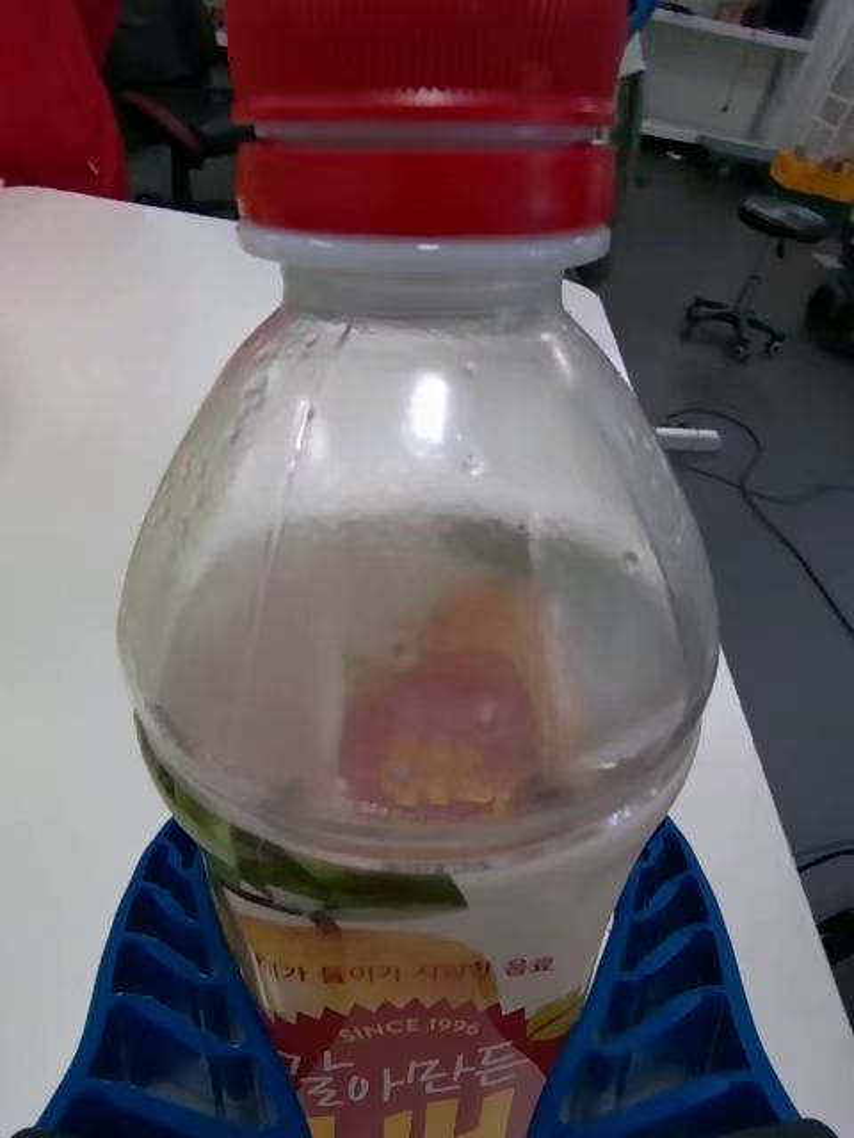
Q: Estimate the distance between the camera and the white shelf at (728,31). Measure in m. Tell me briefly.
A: It's 4.384 m away.
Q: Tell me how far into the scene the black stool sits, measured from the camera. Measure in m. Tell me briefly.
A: Around 2.397 m.
